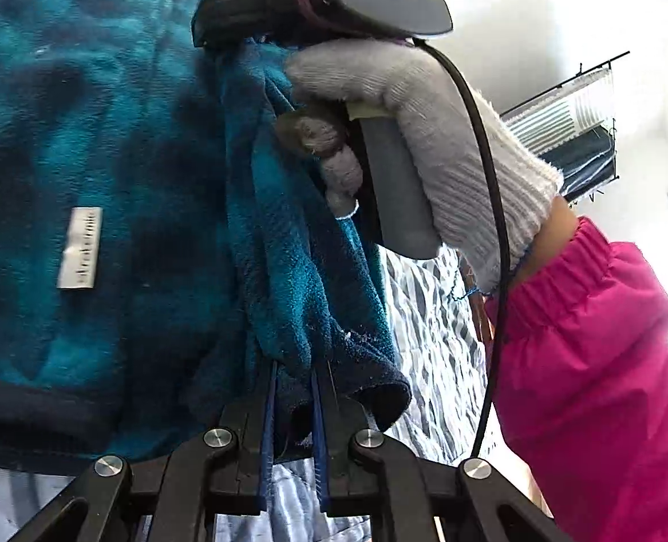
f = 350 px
The segment joining the fleece jacket at (3, 160) and pixel (107, 514) has a length of 0.115 m.
Of the fleece jacket at (3, 160) and pixel (421, 316), the one sitting further away is pixel (421, 316).
Looking at pixel (107, 514) and pixel (97, 405), the one further back is pixel (97, 405).
The distance from the camera to pixel (304, 537) is 0.153 m.
The range from the camera to pixel (3, 269) is 0.073 m.
From the viewpoint of this photo, pixel (85, 323) is 0.090 m away.
From where the picture was taken, pixel (338, 505) is about 0.060 m away.
